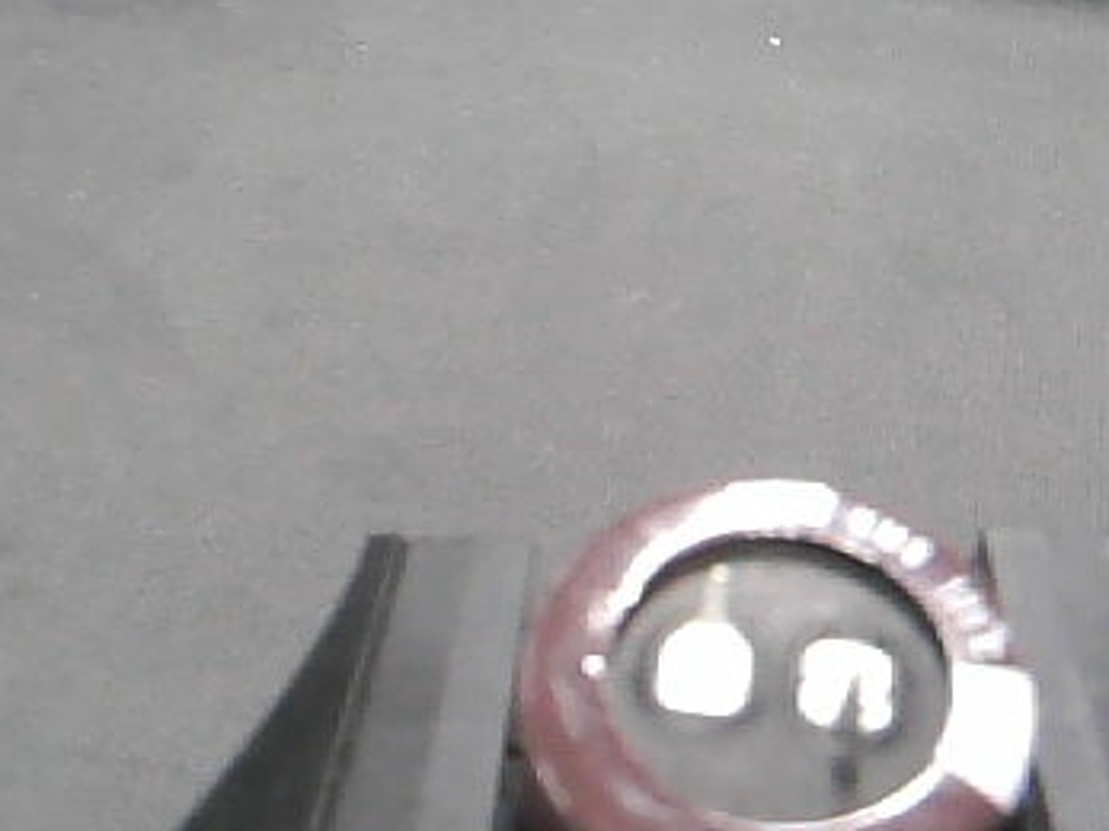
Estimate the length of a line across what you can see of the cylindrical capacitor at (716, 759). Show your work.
True size ≈ 2.8 cm
Edges: (525, 759), (1030, 759)
Size in pixels = 1030 − 525 = 505 px
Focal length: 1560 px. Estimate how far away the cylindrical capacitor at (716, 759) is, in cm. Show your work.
Distance from the camera = focal length × true size / size in pixels = 1560 × 2.8 / 505 = 8.6 cm
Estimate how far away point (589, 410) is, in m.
0.59
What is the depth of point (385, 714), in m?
0.09
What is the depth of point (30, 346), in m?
0.60
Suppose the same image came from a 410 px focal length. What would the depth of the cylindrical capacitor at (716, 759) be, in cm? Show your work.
Distance from the camera = focal length × true size / size in pixels = 410 × 2.8 / 505 = 2.3 cm
